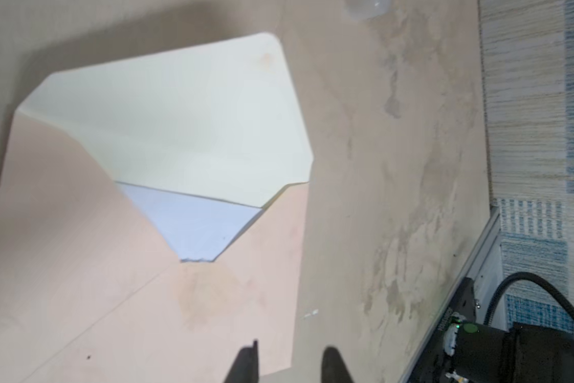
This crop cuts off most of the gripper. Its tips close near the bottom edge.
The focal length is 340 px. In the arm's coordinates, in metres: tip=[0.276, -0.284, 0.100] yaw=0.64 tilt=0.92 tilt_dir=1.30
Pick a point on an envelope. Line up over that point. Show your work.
Envelope: at (143, 250)
Going straight down, the gripper lands at: (145, 300)
Error right in the picture ≈ -0.002 m
Error up in the picture ≈ 0.021 m
Picture right, in the arm's axes = (cos(yaw), sin(yaw)) = (cos(0.64), sin(0.64)) = (0.802, 0.597)
Picture up, in the arm's axes = (-sin(yaw), cos(yaw)) = (-0.597, 0.802)
Move = error right · picture right + error up · picture up = -0.002 · (0.802, 0.597) + 0.021 · (-0.597, 0.802) = (-0.014, 0.016) m
Goal = tip + move = (0.276, -0.284) + (-0.014, 0.016) = (0.262, -0.268) m
Distance to move = √((-0.014)² + 0.016²) = 0.021 m
Lined up to begin with (within 0.02 m)? 0.021 ≥ 0.02, so no
